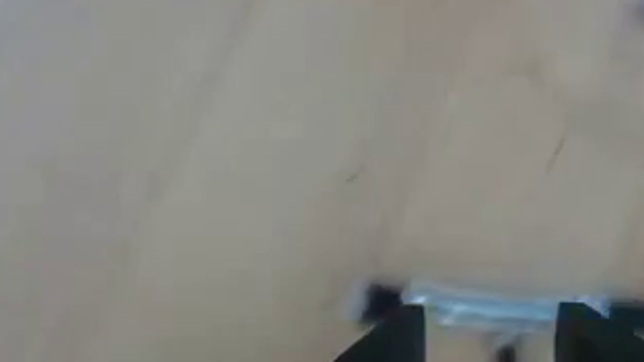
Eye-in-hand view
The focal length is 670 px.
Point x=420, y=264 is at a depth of 5.3 inches.
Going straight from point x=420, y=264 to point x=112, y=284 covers 2.5 inches.
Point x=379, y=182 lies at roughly 5.5 inches from the camera.
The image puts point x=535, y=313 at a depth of 5.2 inches.
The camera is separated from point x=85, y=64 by 5.9 inches.
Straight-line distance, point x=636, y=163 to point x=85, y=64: 4.7 inches.
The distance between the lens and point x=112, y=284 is 5.5 inches.
